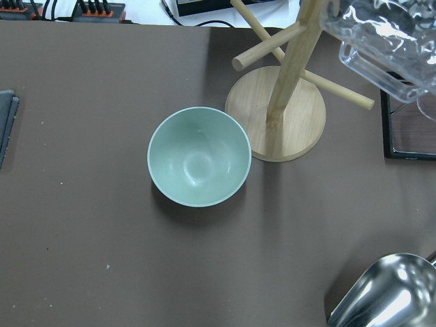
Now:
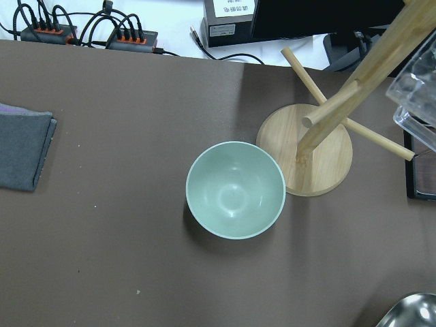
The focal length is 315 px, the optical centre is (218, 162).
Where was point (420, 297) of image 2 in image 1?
[398, 258]
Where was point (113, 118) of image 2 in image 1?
[76, 92]
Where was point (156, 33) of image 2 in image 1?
[123, 5]
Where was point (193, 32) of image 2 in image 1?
[162, 1]
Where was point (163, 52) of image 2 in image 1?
[131, 23]
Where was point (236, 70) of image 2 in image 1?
[202, 35]
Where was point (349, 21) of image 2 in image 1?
out of view
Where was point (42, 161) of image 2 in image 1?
[6, 140]
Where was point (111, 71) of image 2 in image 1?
[72, 44]
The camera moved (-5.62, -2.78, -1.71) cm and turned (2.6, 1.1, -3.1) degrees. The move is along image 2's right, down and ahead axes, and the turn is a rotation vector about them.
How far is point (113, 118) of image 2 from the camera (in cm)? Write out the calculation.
Same point in image 1: (76, 92)
Lens distortion: small
Without the rotation = (76, 92) rotated by (-2.6, -1.1, 3.1) degrees = (74, 99)
Parallax in x = 74 - 113 = -39 px
Pixels from centre = 74 - 218 = -144 px
Depth = (focal length · move right - pixels from centre · move ahead) / parallax = (315 · (-5.62) - (-144) · (-1.71)) / (-39) = (-1770.3 - 246.24) / (-39) = -2016.54 / (-39) = 51.7 cm
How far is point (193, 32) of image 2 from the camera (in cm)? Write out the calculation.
Same point in image 1: (162, 1)
Lens distortion: small
Without the rotation = (162, 1) rotated by (-2.6, -1.1, 3.1) degrees = (165, 15)
Parallax in x = 165 - 193 = -28 px
Pixels from centre = 165 - 218 = -53 px
Depth = (focal length · move right - pixels from centre · move ahead) / parallax = (315 · (-5.62) - (-53) · (-1.71)) / (-28) = (-1770.3 - 90.63) / (-28) = -1860.93 / (-28) = 66.5 cm
